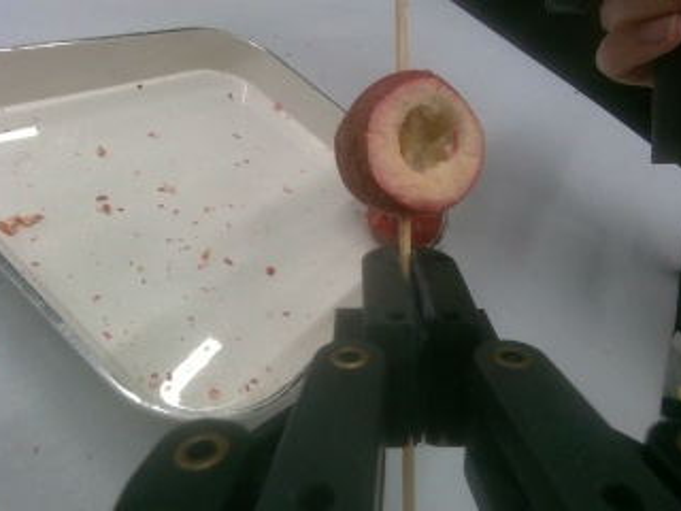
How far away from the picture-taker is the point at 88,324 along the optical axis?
12.8 cm

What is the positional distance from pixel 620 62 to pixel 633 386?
13.8cm

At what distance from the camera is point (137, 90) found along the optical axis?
195 millimetres

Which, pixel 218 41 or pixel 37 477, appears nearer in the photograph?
pixel 37 477

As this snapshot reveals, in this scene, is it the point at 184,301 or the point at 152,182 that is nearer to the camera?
the point at 184,301

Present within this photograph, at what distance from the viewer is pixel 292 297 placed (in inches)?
6.22

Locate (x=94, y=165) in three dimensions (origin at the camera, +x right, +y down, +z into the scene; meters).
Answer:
(-0.085, -0.031, 0.163)

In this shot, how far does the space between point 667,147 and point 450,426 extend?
0.140 m

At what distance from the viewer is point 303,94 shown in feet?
0.728

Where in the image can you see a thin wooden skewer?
[403, 250]

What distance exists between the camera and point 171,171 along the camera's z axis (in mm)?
174

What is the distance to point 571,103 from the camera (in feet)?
1.369

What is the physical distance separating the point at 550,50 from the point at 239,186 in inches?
17.26

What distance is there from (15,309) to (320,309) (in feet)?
0.283

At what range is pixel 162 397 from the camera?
123 mm

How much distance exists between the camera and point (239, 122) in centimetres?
20.8

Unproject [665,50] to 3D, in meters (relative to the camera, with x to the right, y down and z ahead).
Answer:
(0.105, -0.067, 0.144)

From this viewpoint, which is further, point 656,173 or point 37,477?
point 656,173
